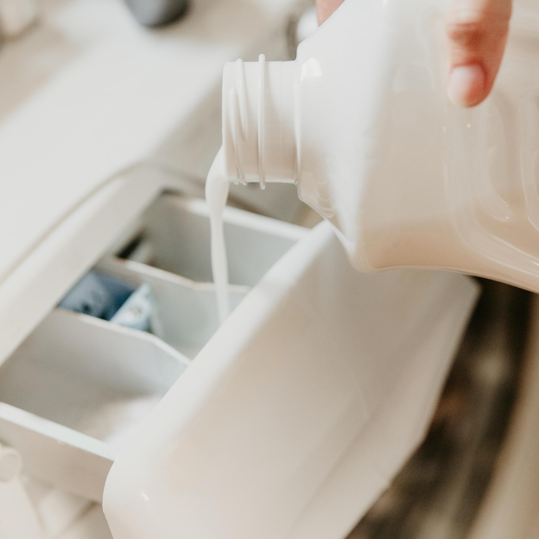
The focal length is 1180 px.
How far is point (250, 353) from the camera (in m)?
0.435
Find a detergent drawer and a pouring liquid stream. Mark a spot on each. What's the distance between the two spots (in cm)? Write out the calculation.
Detergent drawer: pixel (119, 360), depth ≈ 49.3 cm
Pouring liquid stream: pixel (217, 230), depth ≈ 47.2 cm
Difference across the image ≈ 6.8 cm
Depth difference = 49.3 − 47.2 = 2.1 cm
Total distance = √(difference across the image² + depth difference²) = √(6.8² + 2.1²) = 7.1 cm
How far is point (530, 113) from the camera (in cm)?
38.4
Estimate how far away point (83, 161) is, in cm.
50.6
